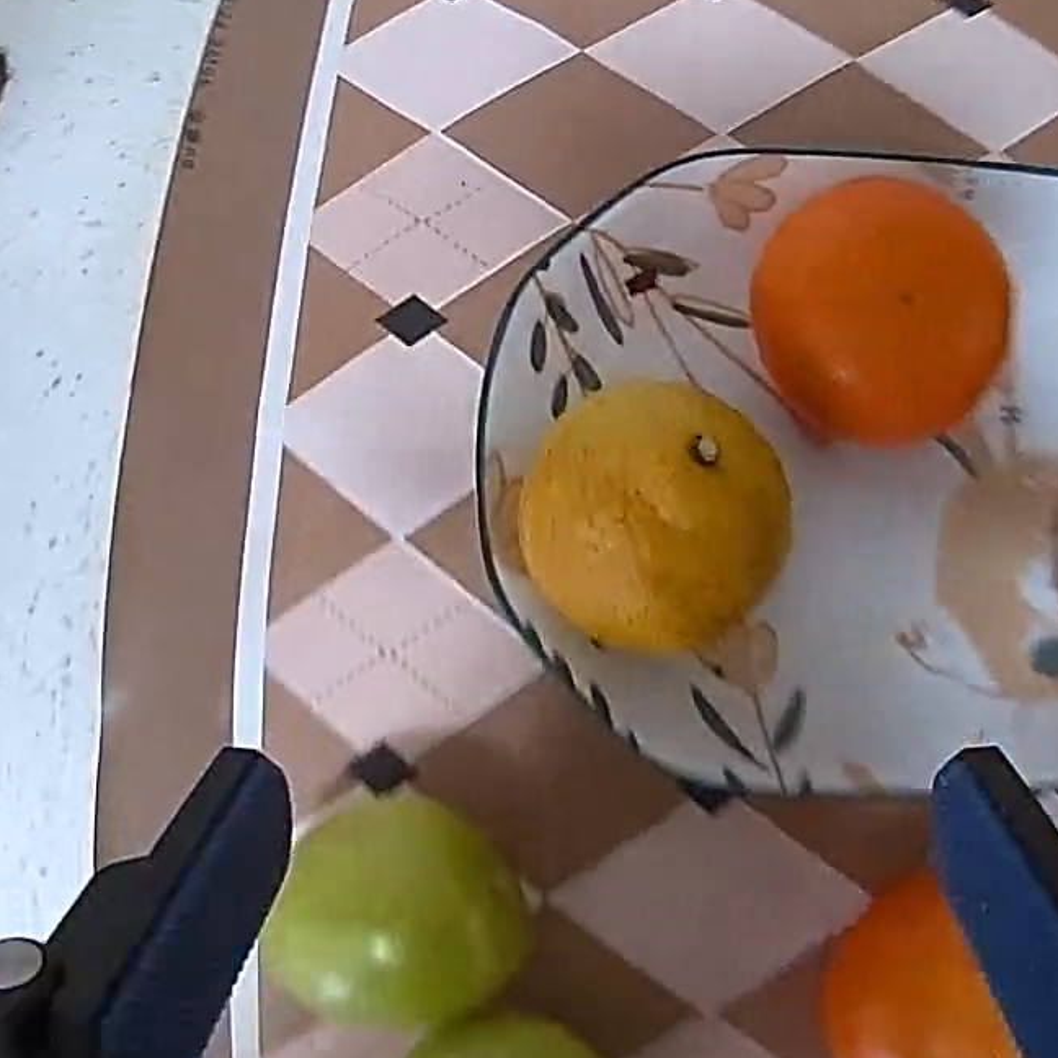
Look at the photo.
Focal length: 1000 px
**If the photo were read like a map with north at the top, which of the green fruit at (402, 921) or the yellow lemon at (657, 502) would be further south?**
the green fruit

**If you stood behind the camera looking the way it points, which hand would be on the side of the orange at (884, 294): left or right?**
right

**Which would a vertical shutter slit moving right-to-left across the frame expose last, the yellow lemon at (657, 502) or the green fruit at (402, 921)?**
the green fruit

**Viewed from the camera, which direction does the green fruit at (402, 921) move if it trades places with the orange at (884, 294): right or left?**
right

